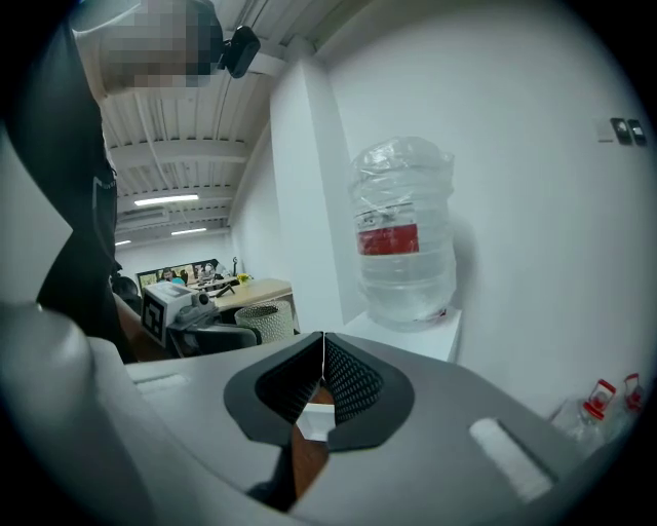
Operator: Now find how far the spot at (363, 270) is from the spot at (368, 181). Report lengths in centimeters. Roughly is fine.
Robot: 22cm
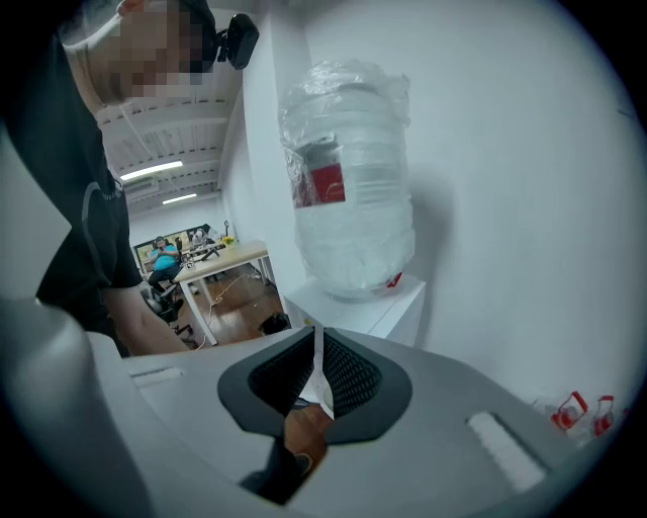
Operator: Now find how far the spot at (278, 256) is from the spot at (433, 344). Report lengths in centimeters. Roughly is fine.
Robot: 96cm
